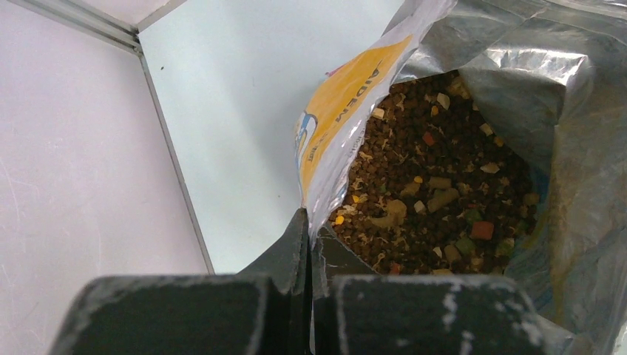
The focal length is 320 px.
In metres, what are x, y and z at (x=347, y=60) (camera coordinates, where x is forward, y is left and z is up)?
(0.415, -0.042, 0.154)

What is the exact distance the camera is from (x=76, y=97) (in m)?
0.439

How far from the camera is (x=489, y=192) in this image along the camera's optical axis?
0.266 meters

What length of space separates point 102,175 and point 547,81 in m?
0.493

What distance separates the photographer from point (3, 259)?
302 millimetres

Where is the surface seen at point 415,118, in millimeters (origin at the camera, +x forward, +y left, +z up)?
(274, -86, 51)

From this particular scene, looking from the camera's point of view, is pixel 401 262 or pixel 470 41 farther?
pixel 401 262

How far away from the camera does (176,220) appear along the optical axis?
19.96 inches

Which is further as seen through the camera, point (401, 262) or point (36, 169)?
point (36, 169)

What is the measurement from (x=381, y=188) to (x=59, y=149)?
1.293 feet

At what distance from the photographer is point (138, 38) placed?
53.3cm

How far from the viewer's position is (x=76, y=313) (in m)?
0.032

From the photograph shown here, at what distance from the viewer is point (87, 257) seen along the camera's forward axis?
374 mm

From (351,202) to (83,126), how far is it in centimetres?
38.8

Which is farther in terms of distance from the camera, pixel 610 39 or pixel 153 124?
pixel 153 124

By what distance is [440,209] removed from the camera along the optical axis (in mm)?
277

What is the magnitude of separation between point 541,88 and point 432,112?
0.106 m

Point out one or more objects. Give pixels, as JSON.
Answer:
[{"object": "open foil bag", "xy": [347, 111]}]
